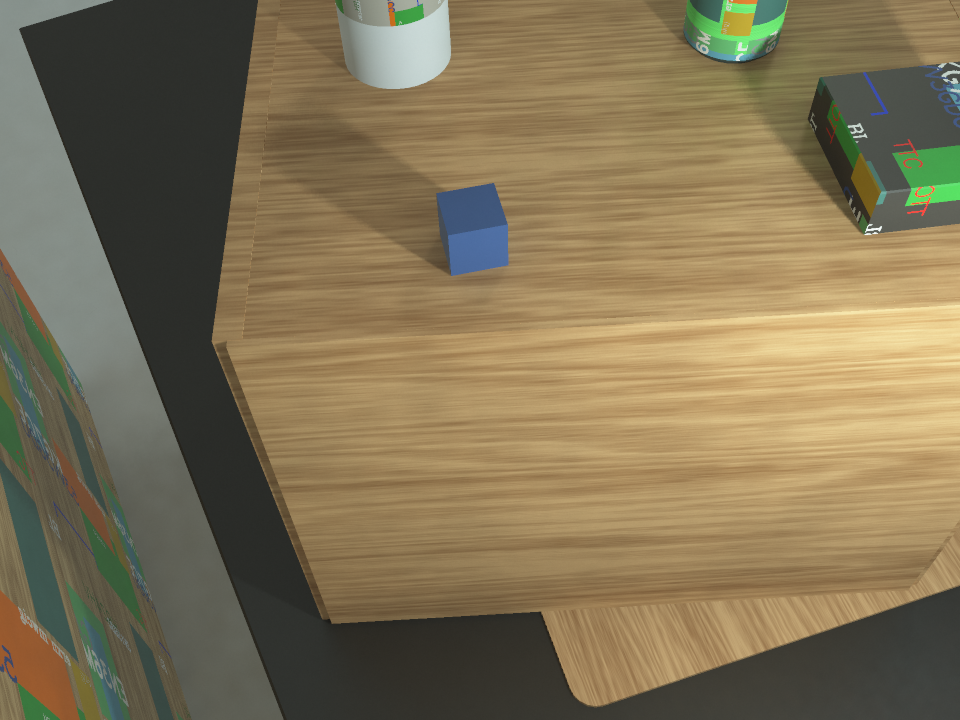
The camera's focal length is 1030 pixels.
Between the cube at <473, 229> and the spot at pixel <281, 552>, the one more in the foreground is the cube at <473, 229>.
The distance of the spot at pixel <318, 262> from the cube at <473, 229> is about 0.08 metres.
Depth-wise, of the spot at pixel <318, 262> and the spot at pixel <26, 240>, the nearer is the spot at pixel <318, 262>.
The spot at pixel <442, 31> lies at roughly 0.55 metres from the camera.
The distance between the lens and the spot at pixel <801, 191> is 0.51 metres.
